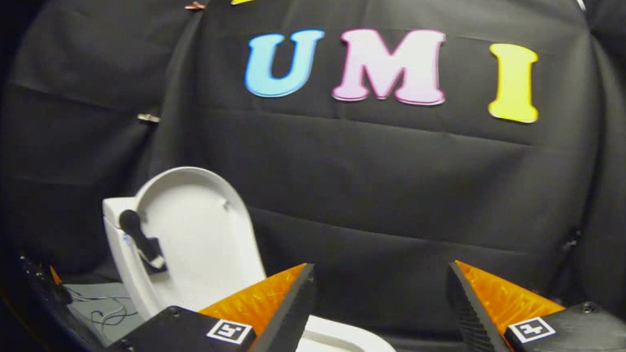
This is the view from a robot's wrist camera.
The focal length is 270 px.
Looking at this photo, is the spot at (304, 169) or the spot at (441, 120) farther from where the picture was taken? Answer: spot at (304, 169)
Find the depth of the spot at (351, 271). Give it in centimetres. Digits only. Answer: 79.3
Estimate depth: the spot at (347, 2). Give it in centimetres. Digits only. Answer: 86.8
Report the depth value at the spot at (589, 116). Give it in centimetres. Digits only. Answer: 47.4
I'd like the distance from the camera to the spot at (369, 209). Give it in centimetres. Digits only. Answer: 77.8
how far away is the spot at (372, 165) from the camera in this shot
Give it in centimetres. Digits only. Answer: 78.2
